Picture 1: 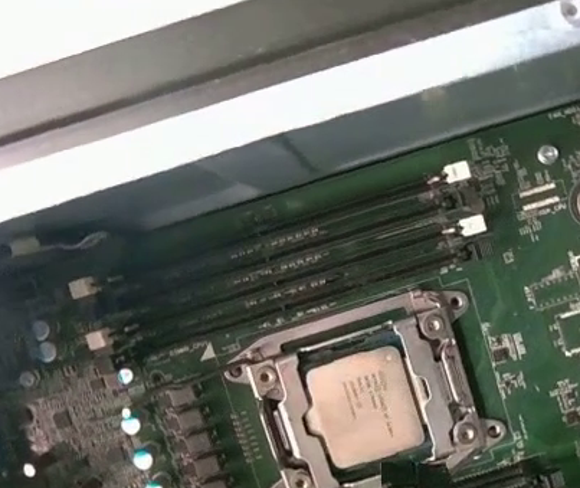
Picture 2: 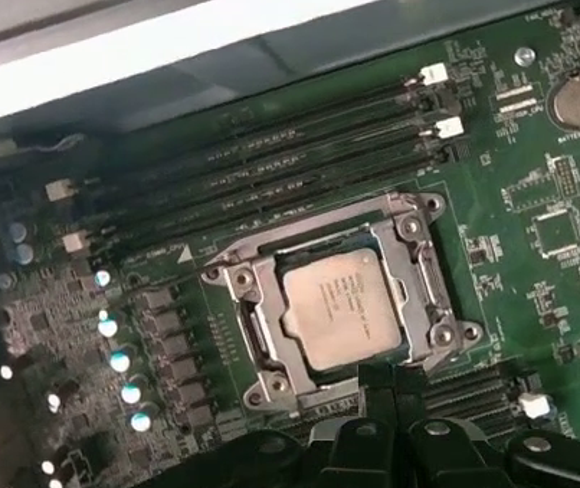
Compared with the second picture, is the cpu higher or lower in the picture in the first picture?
lower
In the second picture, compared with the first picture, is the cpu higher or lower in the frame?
higher
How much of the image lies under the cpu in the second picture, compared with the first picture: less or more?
more
